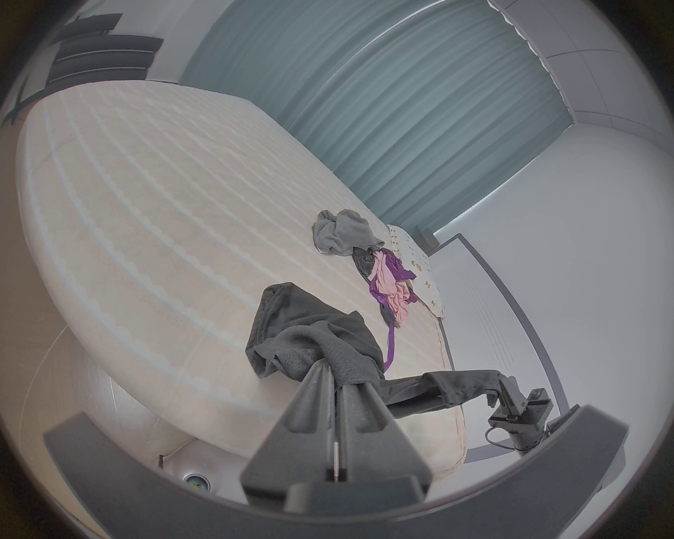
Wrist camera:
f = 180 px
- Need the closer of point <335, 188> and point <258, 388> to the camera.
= point <258, 388>
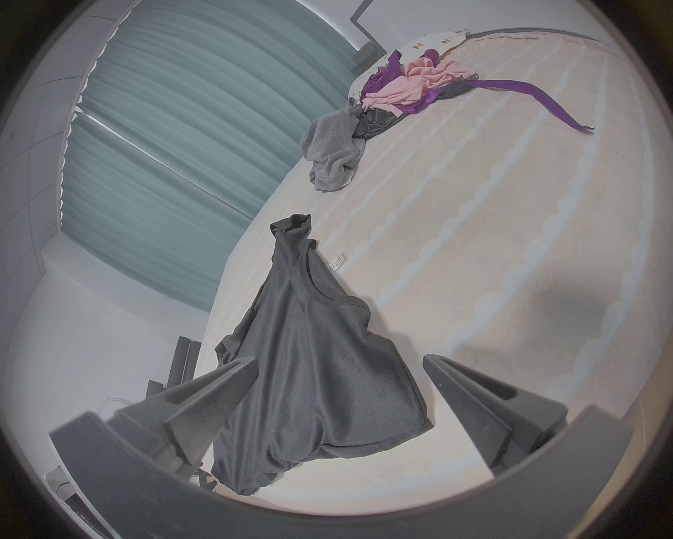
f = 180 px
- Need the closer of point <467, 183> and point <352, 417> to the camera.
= point <352, 417>
